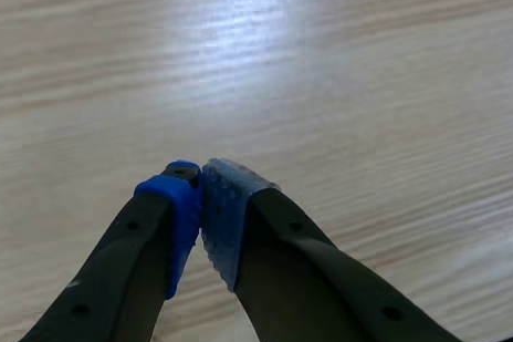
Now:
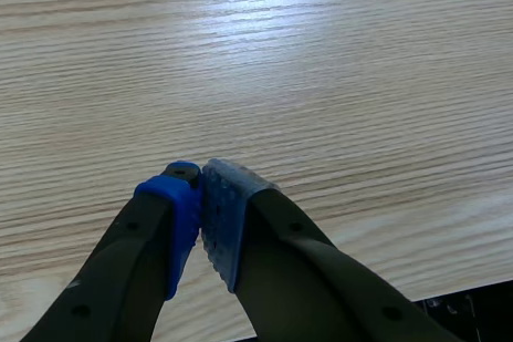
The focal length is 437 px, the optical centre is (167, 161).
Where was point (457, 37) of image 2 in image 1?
[418, 81]
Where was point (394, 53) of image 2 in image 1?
[355, 105]
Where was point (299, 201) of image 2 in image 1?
hidden
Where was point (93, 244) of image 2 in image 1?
out of view
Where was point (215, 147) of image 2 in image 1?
hidden
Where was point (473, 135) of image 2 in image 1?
[448, 183]
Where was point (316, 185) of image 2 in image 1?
hidden
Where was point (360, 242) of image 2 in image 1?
hidden
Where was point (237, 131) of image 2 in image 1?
hidden
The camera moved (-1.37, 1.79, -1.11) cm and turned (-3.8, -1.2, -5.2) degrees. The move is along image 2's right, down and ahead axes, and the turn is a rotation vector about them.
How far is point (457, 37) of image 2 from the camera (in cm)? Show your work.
Same point in image 1: (418, 81)
Lens distortion: small
Without the rotation = (418, 81) rotated by (3.8, 1.2, 5.2) degrees = (441, 74)
Shift in y = 74 - 37 = 37 px
Pixels from centre = 74 - 161 = -87 px
Depth = (focal length · move down - pixels from centre · move ahead) / shift = (437 · 1.79 - (-87) · (-1.11)) / 37 = (782.23 - 96.57) / 37 = 685.66 / 37 = 18.5 cm
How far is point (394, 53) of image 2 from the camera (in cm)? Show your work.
Same point in image 1: (355, 105)
Lens distortion: small
Without the rotation = (355, 105) rotated by (3.8, 1.2, 5.2) degrees = (374, 93)
Shift in y = 93 - 53 = 40 px
Pixels from centre = 93 - 161 = -68 px
Depth = (focal length · move down - pixels from centre · move ahead) / shift = (437 · 1.79 - (-68) · (-1.11)) / 40 = (782.23 - 75.48) / 40 = 706.75 / 40 = 17.7 cm
